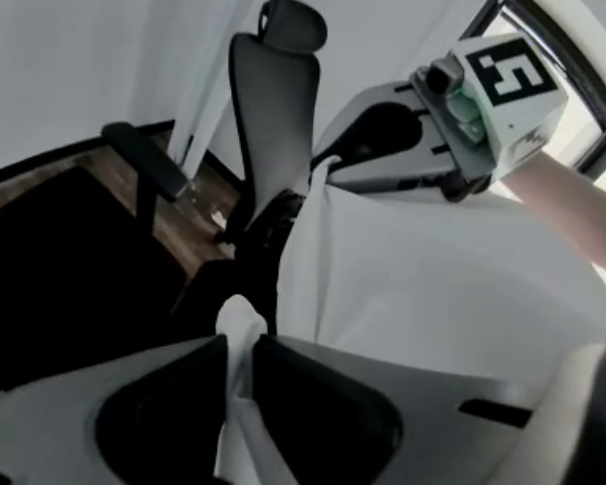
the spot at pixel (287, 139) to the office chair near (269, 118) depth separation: 13.1 cm
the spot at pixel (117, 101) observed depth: 87.6 cm
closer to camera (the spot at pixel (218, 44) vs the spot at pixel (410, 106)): the spot at pixel (410, 106)
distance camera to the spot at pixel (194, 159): 123.4 cm
